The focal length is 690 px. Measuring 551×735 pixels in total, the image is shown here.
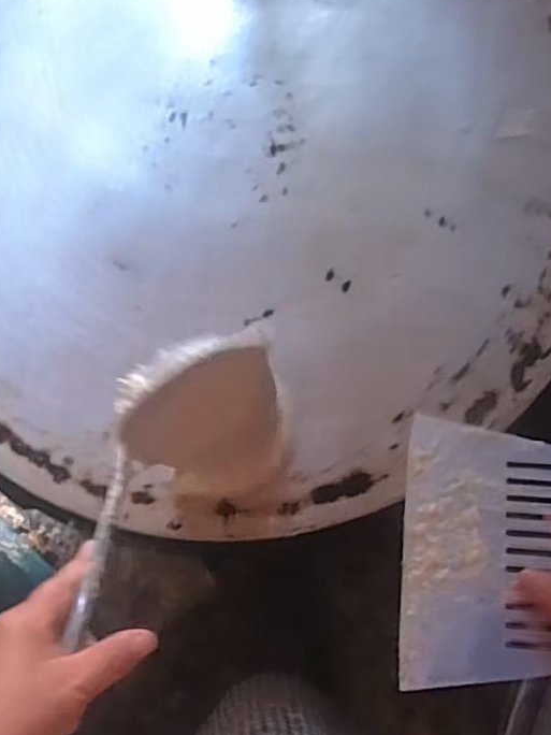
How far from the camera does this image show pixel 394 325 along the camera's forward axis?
0.57 metres

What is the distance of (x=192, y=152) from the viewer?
2.001 ft

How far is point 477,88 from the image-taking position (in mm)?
623

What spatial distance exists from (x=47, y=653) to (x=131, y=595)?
0.79 meters

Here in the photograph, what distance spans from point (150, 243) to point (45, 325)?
0.11 metres

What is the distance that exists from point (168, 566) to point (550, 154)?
0.77 metres

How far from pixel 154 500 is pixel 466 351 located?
27.1 centimetres

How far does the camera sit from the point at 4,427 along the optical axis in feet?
1.82

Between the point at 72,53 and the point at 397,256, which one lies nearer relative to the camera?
the point at 397,256

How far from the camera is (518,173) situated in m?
0.61

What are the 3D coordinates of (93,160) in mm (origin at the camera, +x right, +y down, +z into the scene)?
(-152, -161, 612)

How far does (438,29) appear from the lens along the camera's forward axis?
2.089 ft

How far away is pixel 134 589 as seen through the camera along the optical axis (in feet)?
3.51

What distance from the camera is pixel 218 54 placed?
2.093 feet

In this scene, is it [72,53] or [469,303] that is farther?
[72,53]

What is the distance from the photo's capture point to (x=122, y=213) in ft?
1.96

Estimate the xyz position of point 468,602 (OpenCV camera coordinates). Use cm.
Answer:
(12.4, 15.3, 43.0)

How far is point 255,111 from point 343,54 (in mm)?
86

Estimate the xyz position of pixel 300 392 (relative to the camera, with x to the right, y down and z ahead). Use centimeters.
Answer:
(1.8, 2.5, 54.9)

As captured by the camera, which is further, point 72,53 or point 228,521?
point 72,53

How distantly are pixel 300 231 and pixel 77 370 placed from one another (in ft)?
0.69
